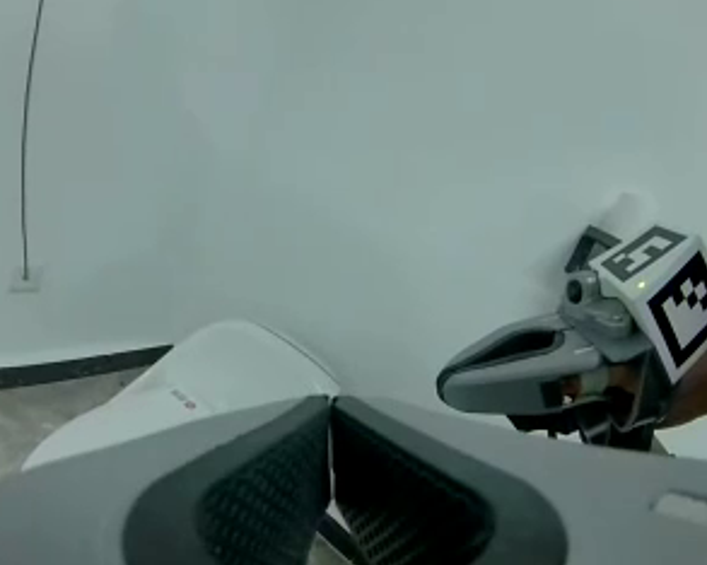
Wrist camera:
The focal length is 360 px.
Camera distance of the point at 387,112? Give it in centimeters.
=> 90.0 cm
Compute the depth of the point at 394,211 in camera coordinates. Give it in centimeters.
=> 92.8 cm
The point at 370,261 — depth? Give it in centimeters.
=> 97.6 cm
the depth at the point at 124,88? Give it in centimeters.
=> 77.8 cm
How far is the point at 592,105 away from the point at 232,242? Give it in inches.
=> 44.8 in
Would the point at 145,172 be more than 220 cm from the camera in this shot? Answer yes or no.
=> no
